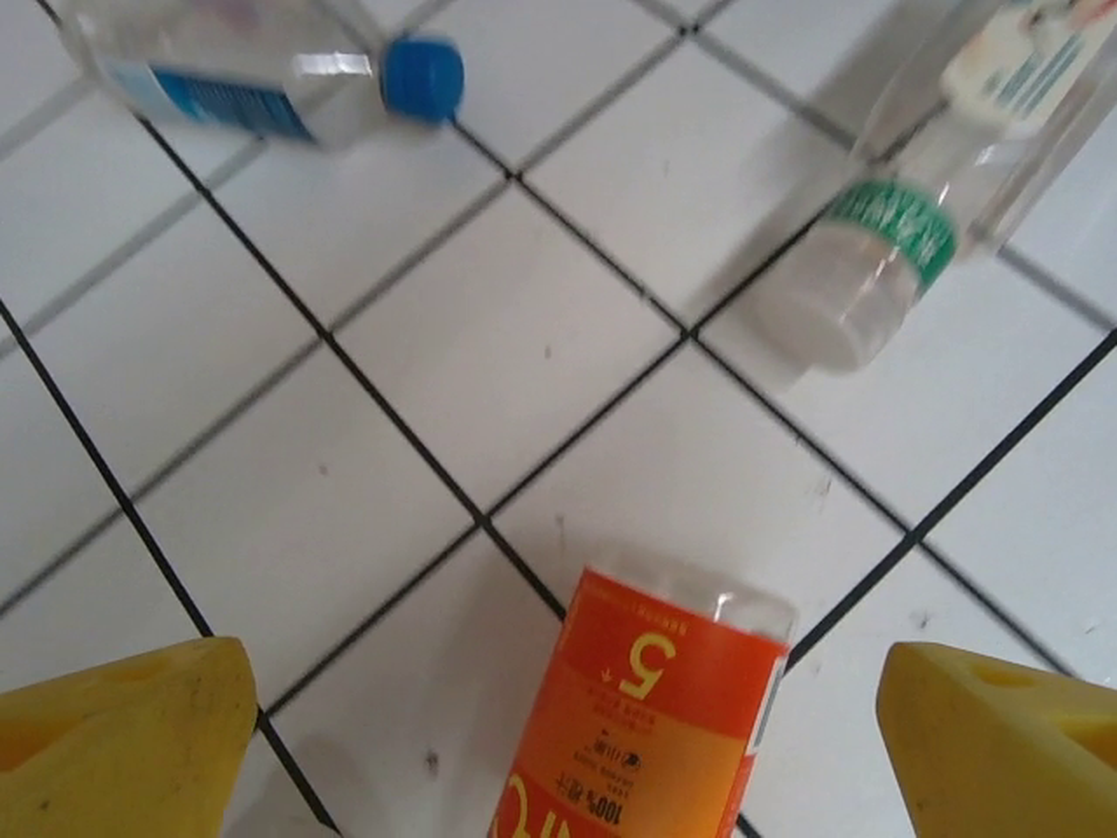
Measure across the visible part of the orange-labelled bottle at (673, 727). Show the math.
Actual size: about 5.4 cm
Edges: (542, 684), (754, 754)
Size in the image = sqrt((754 - 542)^2 + (754 - 684)^2) = 223 px
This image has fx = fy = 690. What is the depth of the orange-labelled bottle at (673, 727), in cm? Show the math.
Distance = focal length * actual size / size in the image = 690 * 5.4 / 223 = 16.7 cm
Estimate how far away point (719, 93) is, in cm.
27.9
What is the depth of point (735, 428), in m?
0.237
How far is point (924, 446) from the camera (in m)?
0.226
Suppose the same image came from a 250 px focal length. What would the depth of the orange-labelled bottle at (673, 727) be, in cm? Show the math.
Distance = focal length * actual size / size in the image = 250 * 5.4 / 223 = 6.1 cm
